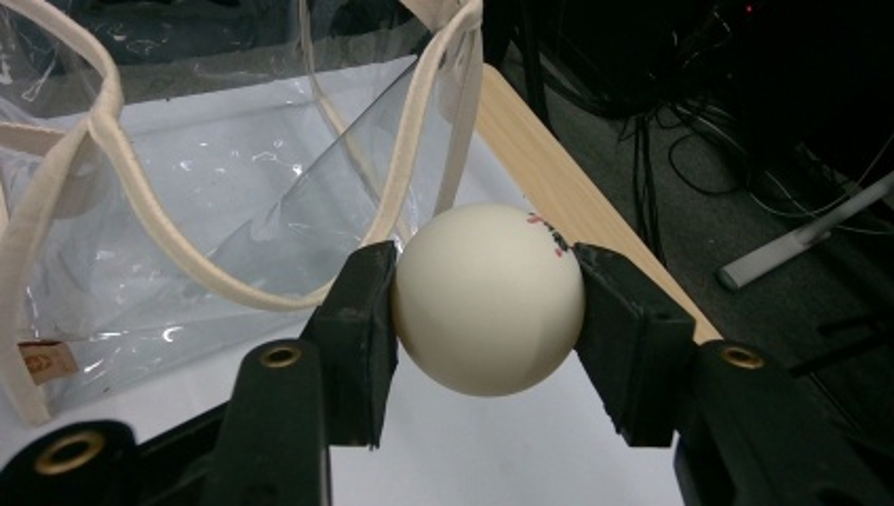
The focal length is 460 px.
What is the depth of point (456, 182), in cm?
25.3
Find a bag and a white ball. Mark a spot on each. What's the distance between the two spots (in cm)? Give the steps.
Bag: pixel (197, 195), depth ≈ 34.3 cm
White ball: pixel (488, 281), depth ≈ 7.7 cm
Difference across the image ≈ 20.0 cm
Depth difference = 34.3 - 7.7 = 26.6 cm
Total distance = sqrt(difference across the image^2 + depth difference^2) = sqrt(20.0^2 + 26.6^2) = 33.3 cm
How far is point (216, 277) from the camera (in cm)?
13.2
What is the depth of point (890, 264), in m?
1.413
